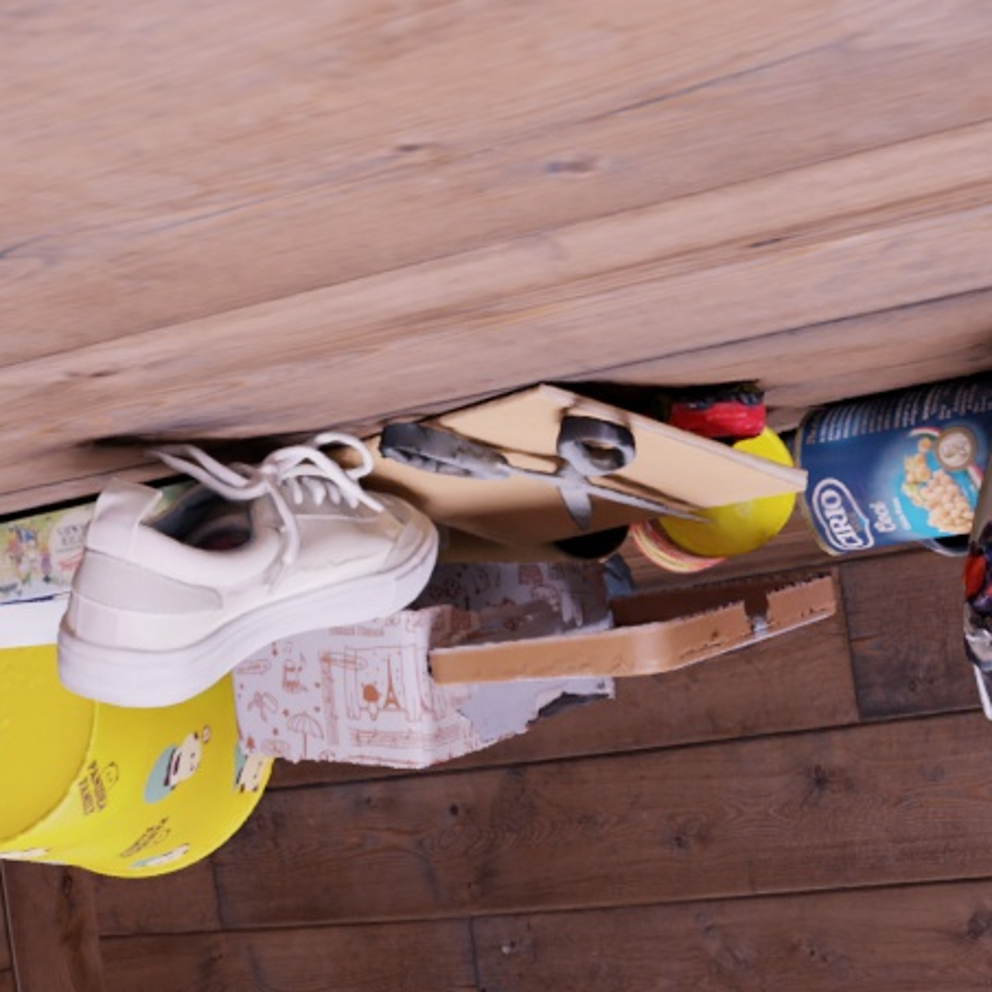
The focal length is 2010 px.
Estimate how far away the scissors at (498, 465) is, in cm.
87.5
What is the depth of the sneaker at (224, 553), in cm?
86.2
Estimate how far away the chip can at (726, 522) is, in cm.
107.6
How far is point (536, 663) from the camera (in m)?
0.943
